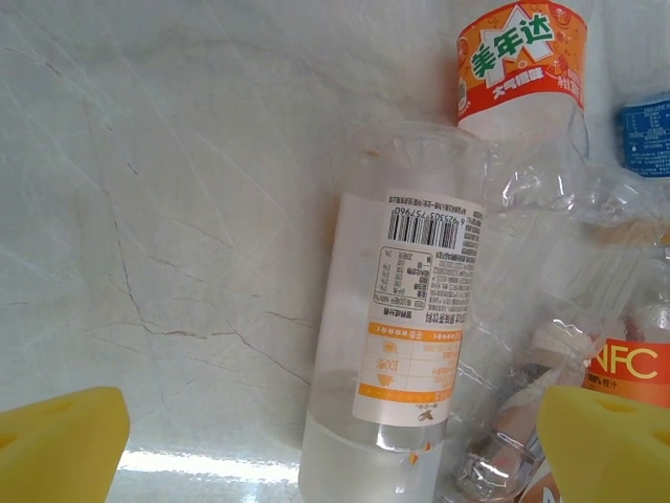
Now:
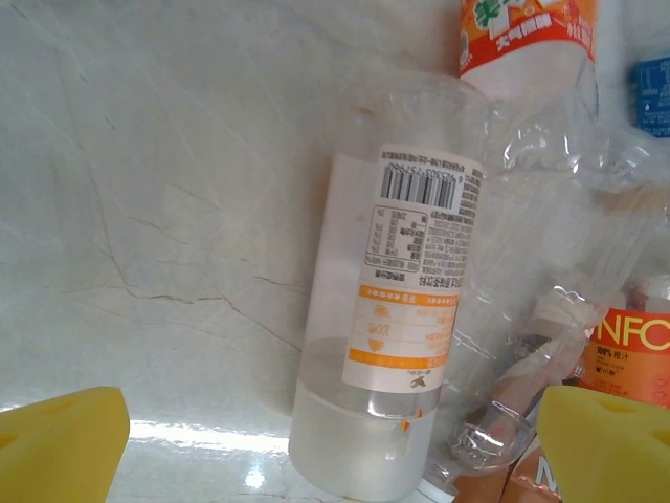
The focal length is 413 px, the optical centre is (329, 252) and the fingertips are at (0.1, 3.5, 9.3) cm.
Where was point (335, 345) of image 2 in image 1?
[344, 378]
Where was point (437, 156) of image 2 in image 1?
[440, 200]
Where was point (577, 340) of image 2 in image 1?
[576, 370]
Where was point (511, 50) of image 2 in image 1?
[506, 99]
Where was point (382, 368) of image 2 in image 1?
[391, 402]
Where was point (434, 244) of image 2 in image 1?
[439, 283]
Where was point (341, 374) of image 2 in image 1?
[351, 409]
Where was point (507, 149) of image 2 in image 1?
[505, 190]
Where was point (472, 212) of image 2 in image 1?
[474, 250]
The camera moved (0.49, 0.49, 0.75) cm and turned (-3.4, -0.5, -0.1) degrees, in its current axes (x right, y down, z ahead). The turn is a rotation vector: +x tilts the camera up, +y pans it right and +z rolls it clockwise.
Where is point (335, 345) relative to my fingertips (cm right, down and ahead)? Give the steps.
Same point in image 1: (344, 378)
Lens distortion: small
Without the rotation = (344, 378) rotated by (3.4, 0.5, 0.1) degrees = (347, 352)
Parallax in x = 347 - 335 = 12 px
Pixels from centre = 347 - 329 = 18 px
Depth = (focal length · move right - pixels from centre · move ahead) / parallax = (413 · 0.49 - 18 · 0.75) / 12 = (202.37 - 13.5) / 12 = 188.87 / 12 = 15.7 cm
Right of the camera = (x - centre x) · depth / focal length = (335 - 329) · 15.7 / 413 = 0.2 cm
Down from the camera = (y - centre y) · depth / focal length = (345 - 252) · 15.7 / 413 = 3.5 cm
Offset = (right, down, depth) - fingertips = (0.2, 3.5, 15.7) - (0.1, 3.5, 9.3) = (0.1, 0.0, 6.4) cm
Would the fingertips close on that exact spot? no
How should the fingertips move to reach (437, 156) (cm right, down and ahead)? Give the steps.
Same point in image 1: (440, 200)
Lens distortion: small
Without the rotation = (440, 200) rotated by (3.4, 0.5, 0.1) degrees = (445, 175)
Parallax in y = 175 - 156 = 19 px
Pixels from centre = 175 - 252 = -77 px
Depth = (focal length · move down - pixels from centre · move ahead) / parallax = (413 · 0.49 - (-77) · 0.75) / 19 = (202.37 - (-57.75)) / 19 = 260.12 / 19 = 13.7 cm
Right of the camera = (x - centre x) · depth / focal length = (437 - 329) · 13.7 / 413 = 3.6 cm
Down from the camera = (y - centre y) · depth / focal length = (156 - 252) · 13.7 / 413 = -3.2 cm
Offset = (right, down, depth) - fingertips = (3.6, -3.2, 13.7) - (0.1, 3.5, 9.3) = (3.5, -6.7, 4.4) cm
Would the fingertips close on that exact spot? no
